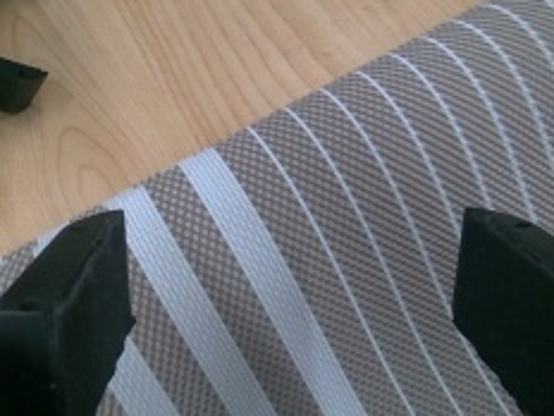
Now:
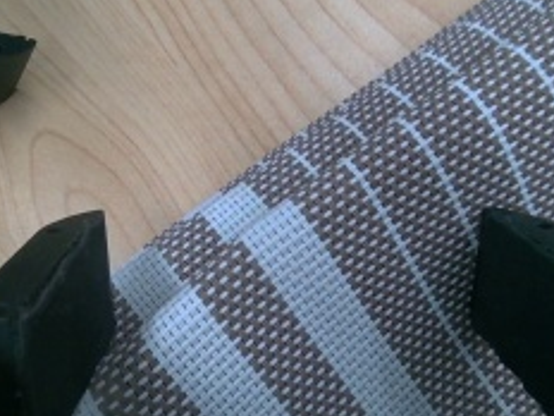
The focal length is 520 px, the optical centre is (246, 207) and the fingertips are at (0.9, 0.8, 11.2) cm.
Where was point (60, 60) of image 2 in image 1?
[87, 83]
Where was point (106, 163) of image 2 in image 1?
[108, 151]
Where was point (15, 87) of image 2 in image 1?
[30, 101]
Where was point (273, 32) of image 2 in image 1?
[231, 78]
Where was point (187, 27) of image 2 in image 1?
[174, 70]
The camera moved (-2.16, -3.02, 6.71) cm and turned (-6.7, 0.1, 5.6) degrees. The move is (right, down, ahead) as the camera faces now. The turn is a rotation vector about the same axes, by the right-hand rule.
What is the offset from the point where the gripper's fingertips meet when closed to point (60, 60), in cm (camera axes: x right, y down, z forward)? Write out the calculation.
Same point in image 1: (87, 83)
Lens distortion: small, but the parallax is too slight for a reliable depth
Depth ≈ 15.5 cm
Right of the camera = (x - centre x) × depth / focal length = (60 - 246) × 15.5 / 520 = -5.5 cm
Down from the camera = (y - centre y) × depth / focal length = (60 - 207) × 15.5 / 520 = -4.4 cm
Offset = (right, down, depth) - fingertips = (-5.5, -4.4, 15.5) - (0.9, 0.8, 11.2) = (-6.4, -5.2, 4.3) cm
Would the fingertips close on that exact spot? no
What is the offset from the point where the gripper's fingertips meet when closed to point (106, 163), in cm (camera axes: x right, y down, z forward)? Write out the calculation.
Same point in image 1: (108, 151)
Lens distortion: small
With the camera's turn undone = (108, 151) rotated by (6.7, -0.1, -5.6) degrees = (97, 103)
Shift in y = 103 - 163 = -60 px
Pixels from centre = 103 - 207 = -104 px
Depth = (focal length × move down - pixels from centre × move ahead) / shift = (520 × (-3.02) - (-104) × 6.71) / (-60) = (-1570.4 - (-697.84)) / (-60) = -872.56 / (-60) = 14.5 cm
Right of the camera = (x - centre x) × depth / focal length = (106 - 246) × 14.5 / 520 = -3.9 cm
Down from the camera = (y - centre y) × depth / focal length = (163 - 207) × 14.5 / 520 = -1.2 cm
Offset = (right, down, depth) - fingertips = (-3.9, -1.2, 14.5) - (0.9, 0.8, 11.2) = (-4.8, -2.0, 3.3) cm
Would the fingertips close on that exact spot? no
